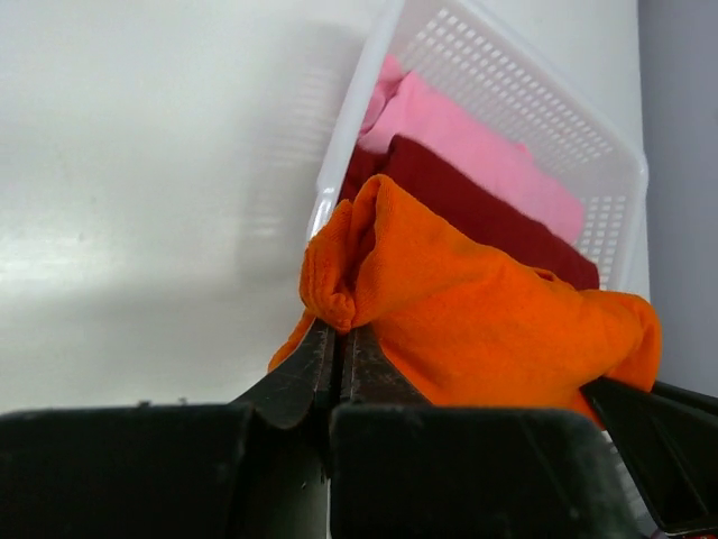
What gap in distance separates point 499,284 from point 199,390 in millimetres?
284

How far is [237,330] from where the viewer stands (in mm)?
368

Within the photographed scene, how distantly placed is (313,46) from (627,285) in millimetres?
547

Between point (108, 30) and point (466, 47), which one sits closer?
point (108, 30)

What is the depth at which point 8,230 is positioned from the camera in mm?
294

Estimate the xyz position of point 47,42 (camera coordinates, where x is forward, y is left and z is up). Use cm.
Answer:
(30.3, 21.9, 16.3)

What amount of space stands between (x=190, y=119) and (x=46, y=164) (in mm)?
106

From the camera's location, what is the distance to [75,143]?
311 mm

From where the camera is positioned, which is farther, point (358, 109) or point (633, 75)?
point (633, 75)

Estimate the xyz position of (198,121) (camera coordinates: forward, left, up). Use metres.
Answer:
(0.351, 0.132, 0.124)

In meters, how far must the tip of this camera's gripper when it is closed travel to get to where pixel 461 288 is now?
0.041

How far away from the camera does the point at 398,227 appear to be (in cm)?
13.1

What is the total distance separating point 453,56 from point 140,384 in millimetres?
383

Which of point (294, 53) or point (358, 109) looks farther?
point (294, 53)

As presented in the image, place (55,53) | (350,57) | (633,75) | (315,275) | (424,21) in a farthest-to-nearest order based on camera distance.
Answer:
(633,75) → (350,57) → (424,21) → (55,53) → (315,275)

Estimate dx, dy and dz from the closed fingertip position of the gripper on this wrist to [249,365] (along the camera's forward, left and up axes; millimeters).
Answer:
(224, 90, -60)

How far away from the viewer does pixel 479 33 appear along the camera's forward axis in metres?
0.369

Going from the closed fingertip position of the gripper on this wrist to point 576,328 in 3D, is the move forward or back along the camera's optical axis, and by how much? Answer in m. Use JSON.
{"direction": "forward", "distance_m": 0.030}

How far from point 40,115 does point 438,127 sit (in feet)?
1.027

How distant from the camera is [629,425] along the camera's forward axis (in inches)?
9.27

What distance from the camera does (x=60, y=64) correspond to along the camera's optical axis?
307mm

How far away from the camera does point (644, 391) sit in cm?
23.3

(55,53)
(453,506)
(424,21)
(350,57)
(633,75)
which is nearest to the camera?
(453,506)

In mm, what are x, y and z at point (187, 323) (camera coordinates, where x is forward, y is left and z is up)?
(350, 139, -38)

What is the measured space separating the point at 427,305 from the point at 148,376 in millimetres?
277

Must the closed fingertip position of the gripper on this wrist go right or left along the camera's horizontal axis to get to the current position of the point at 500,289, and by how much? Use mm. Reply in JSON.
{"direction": "right", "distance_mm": 55}

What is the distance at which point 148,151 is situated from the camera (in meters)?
0.334
